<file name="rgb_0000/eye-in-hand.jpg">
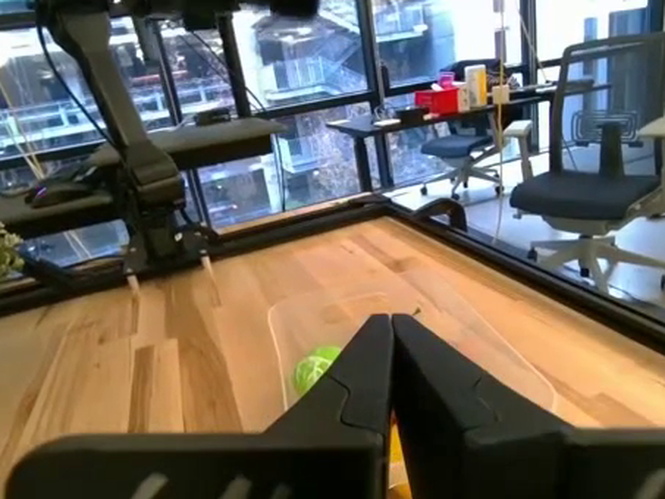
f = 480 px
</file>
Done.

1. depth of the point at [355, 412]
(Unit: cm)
6 centimeters
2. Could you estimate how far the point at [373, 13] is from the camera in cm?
332 centimeters
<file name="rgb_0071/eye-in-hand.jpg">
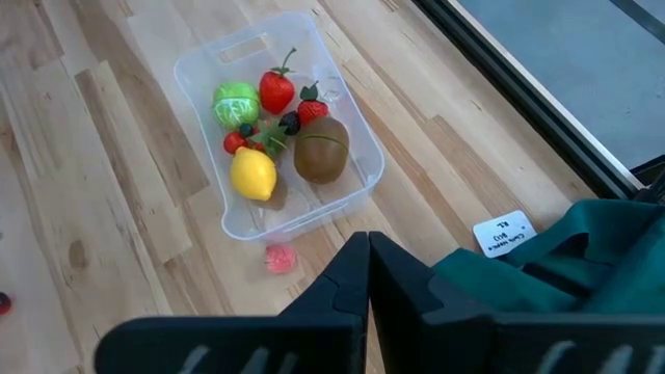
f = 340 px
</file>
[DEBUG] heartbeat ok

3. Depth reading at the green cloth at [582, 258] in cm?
31 centimeters
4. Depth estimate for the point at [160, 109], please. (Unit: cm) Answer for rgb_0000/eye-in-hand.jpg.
312 centimeters
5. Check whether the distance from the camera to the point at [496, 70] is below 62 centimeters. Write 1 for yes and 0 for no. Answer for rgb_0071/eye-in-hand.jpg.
1
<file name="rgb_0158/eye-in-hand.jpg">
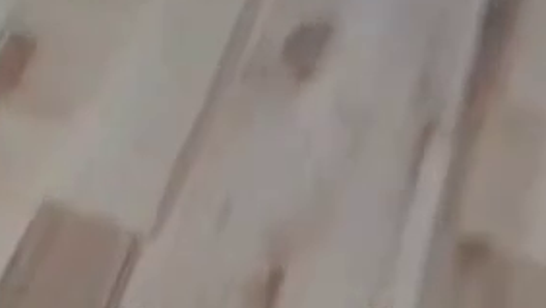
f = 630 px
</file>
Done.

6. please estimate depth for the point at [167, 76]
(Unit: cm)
26 centimeters
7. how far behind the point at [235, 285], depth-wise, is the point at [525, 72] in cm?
7 centimeters
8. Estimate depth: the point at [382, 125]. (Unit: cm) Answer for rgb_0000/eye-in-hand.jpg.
246 centimeters
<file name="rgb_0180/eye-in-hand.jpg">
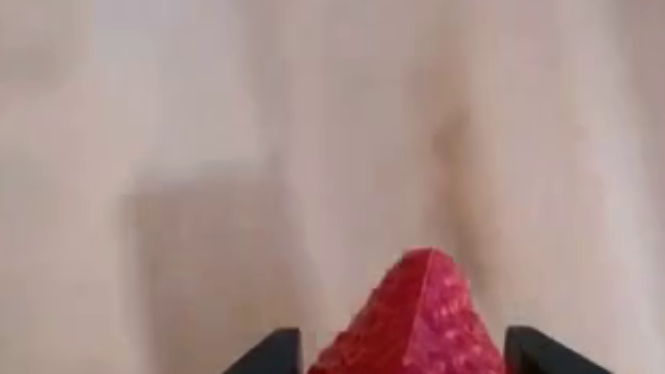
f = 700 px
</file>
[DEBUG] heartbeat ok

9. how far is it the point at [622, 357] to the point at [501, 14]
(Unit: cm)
10 centimeters
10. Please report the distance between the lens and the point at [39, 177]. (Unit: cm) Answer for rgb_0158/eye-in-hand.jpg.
22 centimeters
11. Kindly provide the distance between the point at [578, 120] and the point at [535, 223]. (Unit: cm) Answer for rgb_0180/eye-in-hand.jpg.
3 centimeters
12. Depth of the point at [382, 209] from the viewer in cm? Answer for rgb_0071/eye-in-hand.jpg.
36 centimeters
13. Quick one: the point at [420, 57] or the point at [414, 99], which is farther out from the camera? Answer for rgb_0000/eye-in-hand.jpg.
the point at [420, 57]
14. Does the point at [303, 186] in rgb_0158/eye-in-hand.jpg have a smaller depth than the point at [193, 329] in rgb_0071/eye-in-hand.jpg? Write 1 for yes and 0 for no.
0
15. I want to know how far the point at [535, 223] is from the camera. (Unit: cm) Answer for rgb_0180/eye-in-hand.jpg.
18 centimeters
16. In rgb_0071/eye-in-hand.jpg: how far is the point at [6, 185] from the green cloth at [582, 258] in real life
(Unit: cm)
62 centimeters
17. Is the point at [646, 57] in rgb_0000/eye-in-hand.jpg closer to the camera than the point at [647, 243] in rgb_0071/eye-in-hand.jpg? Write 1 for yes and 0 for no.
0
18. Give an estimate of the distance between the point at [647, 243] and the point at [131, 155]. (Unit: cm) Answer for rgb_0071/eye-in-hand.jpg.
53 centimeters
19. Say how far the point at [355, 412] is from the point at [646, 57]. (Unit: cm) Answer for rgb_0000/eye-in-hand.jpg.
256 centimeters
